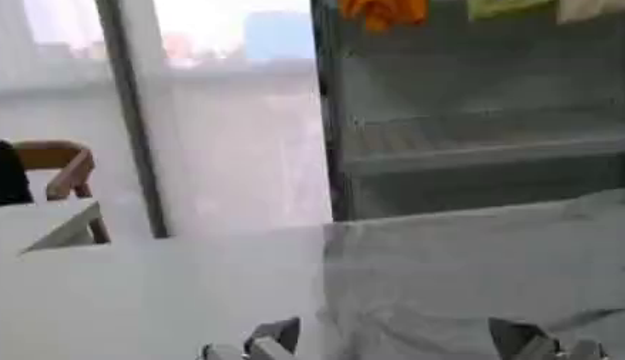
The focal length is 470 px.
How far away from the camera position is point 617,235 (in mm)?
429

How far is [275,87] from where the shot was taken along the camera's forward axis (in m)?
1.635

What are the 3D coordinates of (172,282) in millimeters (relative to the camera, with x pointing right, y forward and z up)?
(-131, 460, -99)

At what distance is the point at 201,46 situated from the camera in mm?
1636

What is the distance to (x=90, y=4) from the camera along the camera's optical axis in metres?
1.656

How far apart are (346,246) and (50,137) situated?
1643 millimetres

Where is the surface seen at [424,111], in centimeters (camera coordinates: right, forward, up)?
(34.4, 141.3, 20.6)

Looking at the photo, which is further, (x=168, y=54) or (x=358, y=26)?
(x=168, y=54)

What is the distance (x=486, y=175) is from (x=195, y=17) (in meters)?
1.063

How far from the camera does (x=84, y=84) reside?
173.1 centimetres

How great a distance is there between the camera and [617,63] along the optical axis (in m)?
1.324

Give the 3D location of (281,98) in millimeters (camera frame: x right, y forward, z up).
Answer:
(-100, 1643, 273)

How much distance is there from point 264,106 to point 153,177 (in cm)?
49.1

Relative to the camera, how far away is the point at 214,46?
1.629 m

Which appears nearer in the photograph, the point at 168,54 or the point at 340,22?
the point at 340,22

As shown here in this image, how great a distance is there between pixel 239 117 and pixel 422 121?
648mm

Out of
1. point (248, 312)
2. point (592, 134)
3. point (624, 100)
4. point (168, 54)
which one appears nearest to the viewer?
point (248, 312)

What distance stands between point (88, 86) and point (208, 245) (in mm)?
1415

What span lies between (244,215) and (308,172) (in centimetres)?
29.8

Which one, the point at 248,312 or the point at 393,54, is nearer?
the point at 248,312

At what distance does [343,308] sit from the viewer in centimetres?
37.4

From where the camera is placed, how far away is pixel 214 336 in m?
0.360

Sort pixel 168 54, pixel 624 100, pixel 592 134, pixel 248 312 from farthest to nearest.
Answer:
pixel 168 54
pixel 624 100
pixel 592 134
pixel 248 312
